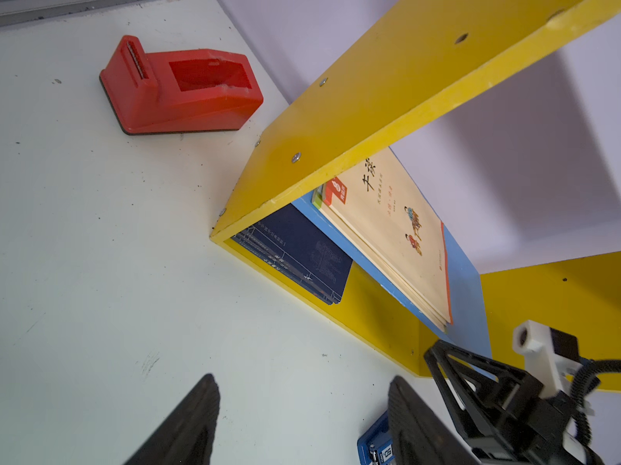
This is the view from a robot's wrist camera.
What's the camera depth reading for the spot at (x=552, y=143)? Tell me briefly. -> About 435 mm from the camera.
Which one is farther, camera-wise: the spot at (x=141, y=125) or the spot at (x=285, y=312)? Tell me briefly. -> The spot at (x=285, y=312), by depth.
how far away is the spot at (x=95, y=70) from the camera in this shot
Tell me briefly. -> Roughly 267 mm from the viewpoint.
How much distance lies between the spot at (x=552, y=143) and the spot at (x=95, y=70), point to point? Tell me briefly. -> Looks like 636 mm.
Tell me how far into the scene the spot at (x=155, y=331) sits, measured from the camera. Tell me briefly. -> Depth: 243 mm.
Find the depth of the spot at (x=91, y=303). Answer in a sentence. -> The spot at (x=91, y=303) sits about 215 mm away.
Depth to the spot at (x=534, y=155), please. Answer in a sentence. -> It's roughly 453 mm from the lens.
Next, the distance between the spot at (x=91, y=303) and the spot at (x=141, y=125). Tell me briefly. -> Just about 168 mm.
